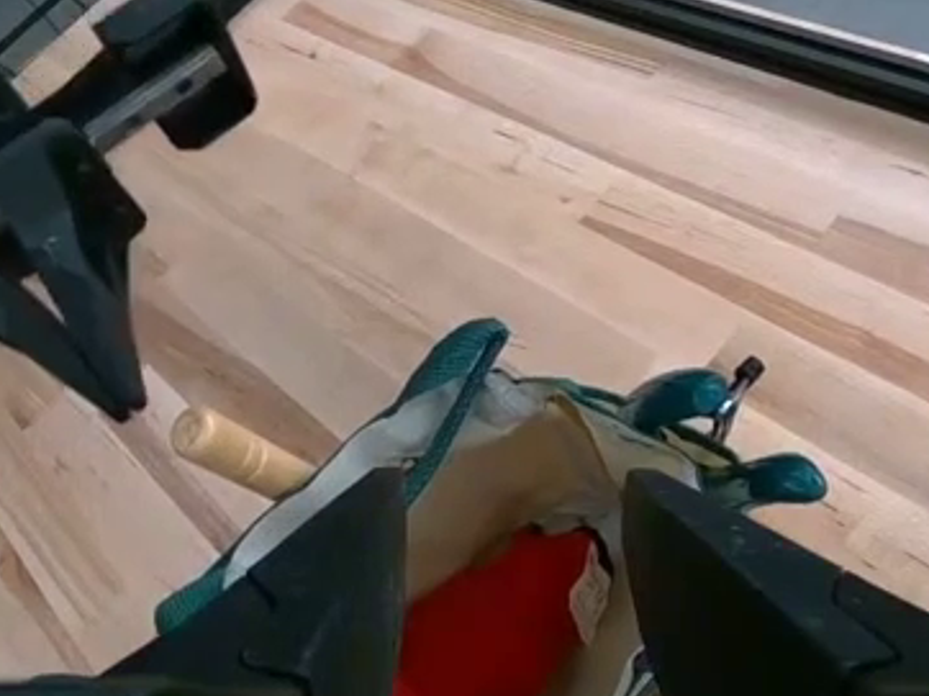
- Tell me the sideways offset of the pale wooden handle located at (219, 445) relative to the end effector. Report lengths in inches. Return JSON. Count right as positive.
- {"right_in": -3.3}
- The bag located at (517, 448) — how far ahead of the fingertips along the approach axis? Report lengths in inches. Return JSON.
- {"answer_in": 6.2}
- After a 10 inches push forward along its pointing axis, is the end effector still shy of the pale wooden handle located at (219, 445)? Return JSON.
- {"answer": false}
